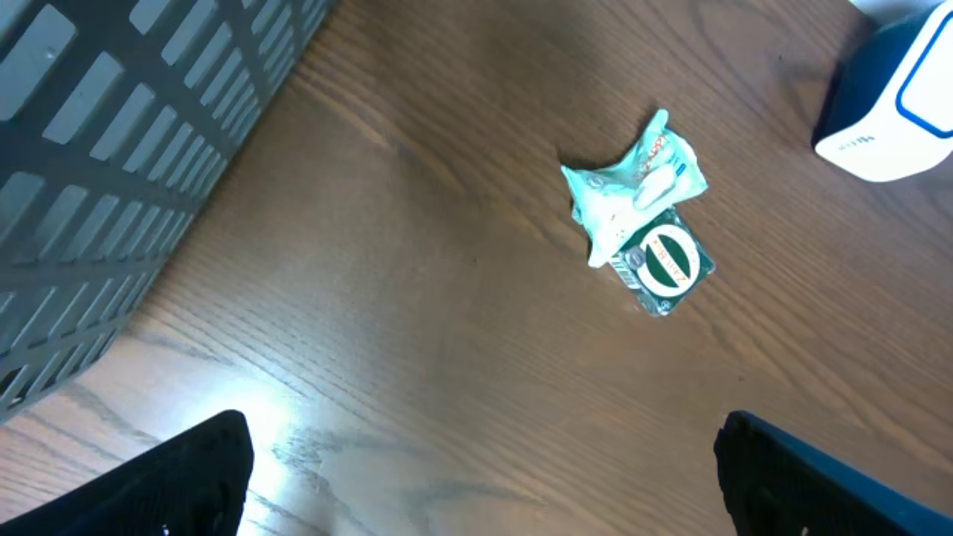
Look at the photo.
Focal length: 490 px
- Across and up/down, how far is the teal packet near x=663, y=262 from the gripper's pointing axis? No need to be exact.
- Right: 14cm, down: 9cm.
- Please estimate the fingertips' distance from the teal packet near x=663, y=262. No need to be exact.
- Approx. 32cm.
